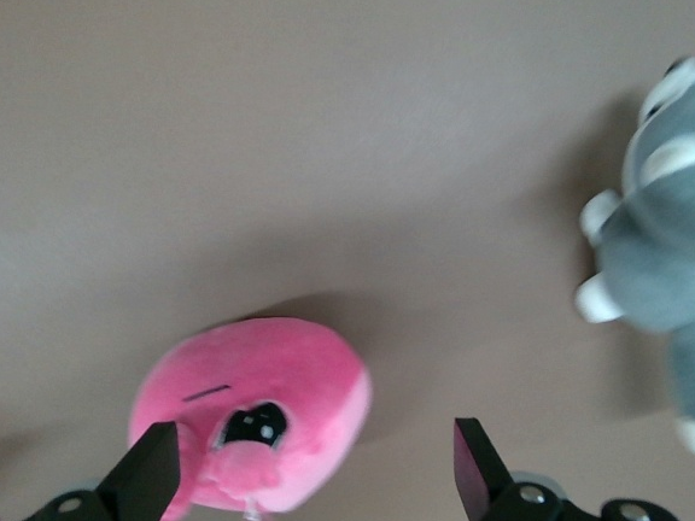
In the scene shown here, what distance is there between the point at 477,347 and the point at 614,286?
127 mm

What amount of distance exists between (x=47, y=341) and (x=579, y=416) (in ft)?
1.689

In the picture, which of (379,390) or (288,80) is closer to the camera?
(288,80)

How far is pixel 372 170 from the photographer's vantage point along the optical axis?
40.7cm

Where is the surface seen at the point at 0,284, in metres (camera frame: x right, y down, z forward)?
(-0.329, 0.022, 0.439)

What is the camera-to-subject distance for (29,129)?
41.2cm

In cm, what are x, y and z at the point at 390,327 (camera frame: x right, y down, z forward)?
(3.9, 6.2, 43.2)

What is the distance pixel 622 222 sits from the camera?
13.81 inches

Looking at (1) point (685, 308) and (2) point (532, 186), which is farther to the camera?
(2) point (532, 186)

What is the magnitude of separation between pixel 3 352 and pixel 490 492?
50.3 centimetres

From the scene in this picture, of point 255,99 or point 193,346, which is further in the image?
point 255,99

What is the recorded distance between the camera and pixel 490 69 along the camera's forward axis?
0.387m

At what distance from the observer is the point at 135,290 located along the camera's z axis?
43.5 centimetres

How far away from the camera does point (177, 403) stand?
0.307 m

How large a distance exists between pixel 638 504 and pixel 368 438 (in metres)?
0.379

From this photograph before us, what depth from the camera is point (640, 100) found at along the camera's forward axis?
38.6cm

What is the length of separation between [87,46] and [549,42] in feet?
1.282

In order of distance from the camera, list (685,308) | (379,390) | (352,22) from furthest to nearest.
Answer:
(379,390) → (352,22) → (685,308)

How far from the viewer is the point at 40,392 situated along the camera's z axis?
458 millimetres

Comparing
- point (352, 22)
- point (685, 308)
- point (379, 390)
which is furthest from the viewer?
point (379, 390)

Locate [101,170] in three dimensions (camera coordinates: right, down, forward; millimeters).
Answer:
(-220, -81, 416)

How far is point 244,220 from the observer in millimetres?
419

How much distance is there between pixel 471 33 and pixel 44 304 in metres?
0.457
